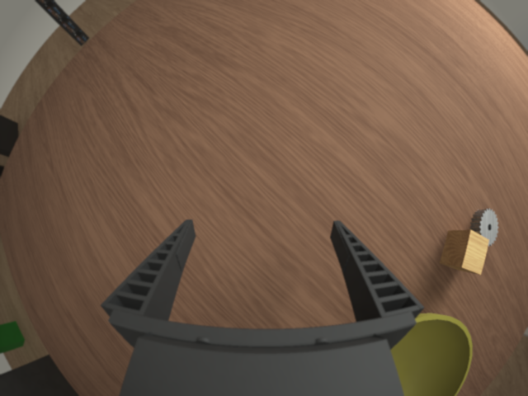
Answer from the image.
How far do I shift left or right to line up with the gear (centimetres)? No need to be exact.
right: 19
The bowl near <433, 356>: how far above or below the gripper axis, as the wrist camera sees it (centimetres)? No need to be exact.
down: 9
Is the cube less than 30 centimetres away from the gripper tips or not? Write 1 for yes and 0 for no.
1
how much further forward from the gripper tips to point <228, 176>
I need it in centimetres. No need to be exact.
5
In end-effector terms, how much left/right and up/down until the tool tip points at point <337, 153> (centimetres)? No need to be exact.
right: 5, up: 3
Give the along-axis distance from the fingertip plane to point <167, 195>. I need it in centimetres. No need to be exact.
4
How far do the fingertips need to slide left or right to match up with the bowl (centimetres)? No need to be exact.
right: 14
Which way is point <167, 195> from the gripper, left or right?
left
